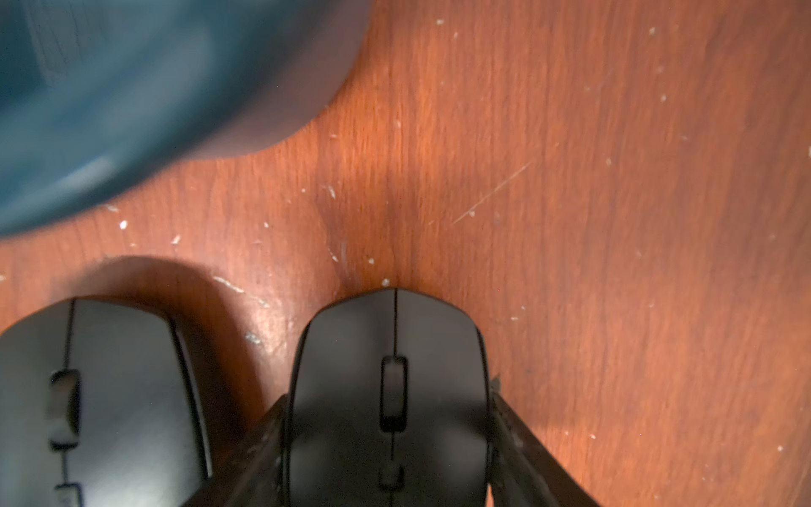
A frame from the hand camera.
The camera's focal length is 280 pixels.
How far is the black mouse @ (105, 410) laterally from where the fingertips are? Approximately 7.1 centimeters to the left.
